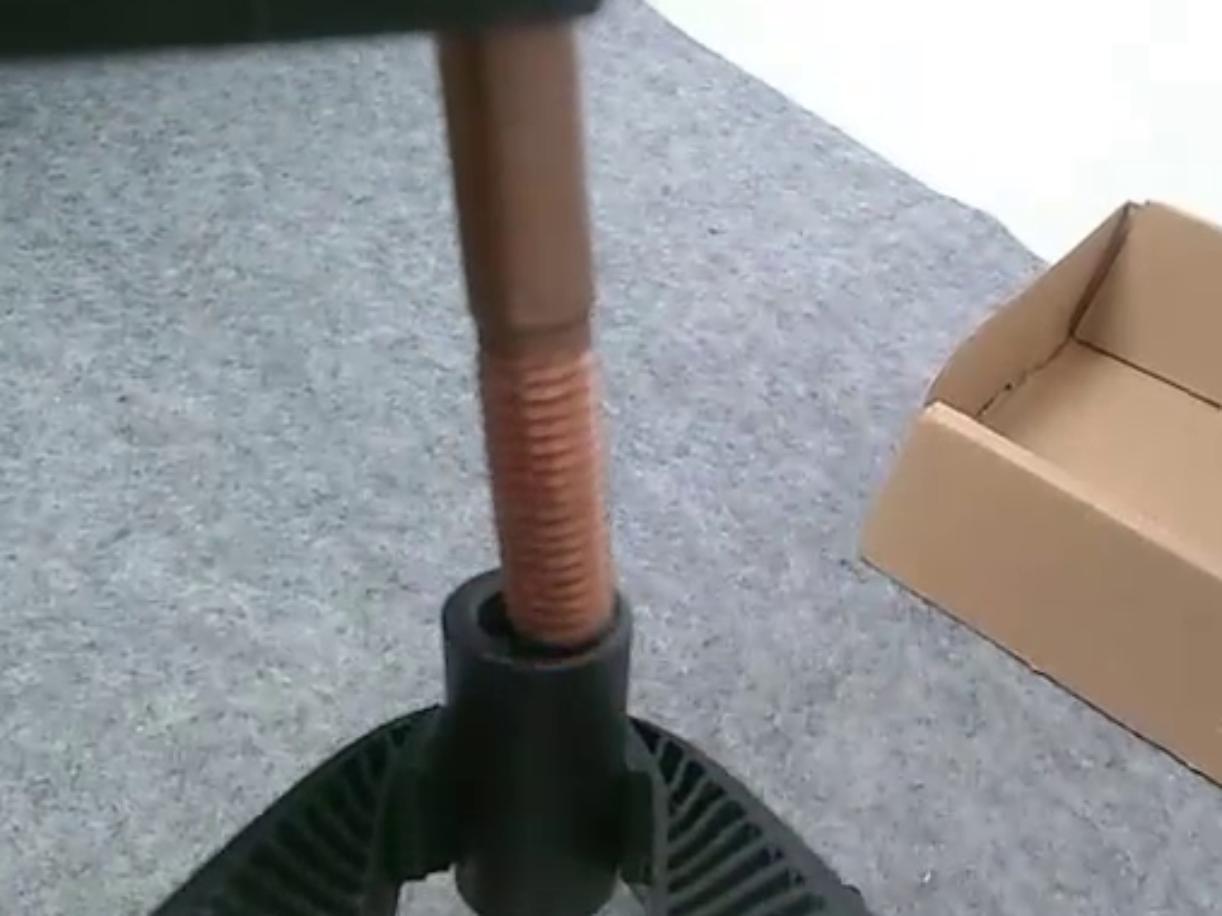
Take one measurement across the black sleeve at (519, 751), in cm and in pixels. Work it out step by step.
True span: about 2.1 cm
Endpoints: (435, 744), (623, 760)
Span in the image = sqrt((623 - 435)^2 + (760 - 744)^2) = 189 px
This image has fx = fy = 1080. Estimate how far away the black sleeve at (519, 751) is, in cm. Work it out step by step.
Distance = focal length * true span / span in the image = 1080 * 2.1 / 189 = 12.0 cm
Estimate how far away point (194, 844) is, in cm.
27.4
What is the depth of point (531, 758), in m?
0.114
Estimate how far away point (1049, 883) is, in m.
0.296
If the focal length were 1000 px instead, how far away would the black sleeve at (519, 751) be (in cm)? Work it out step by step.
Distance = focal length * true span / span in the image = 1000 * 2.1 / 189 = 11.1 cm
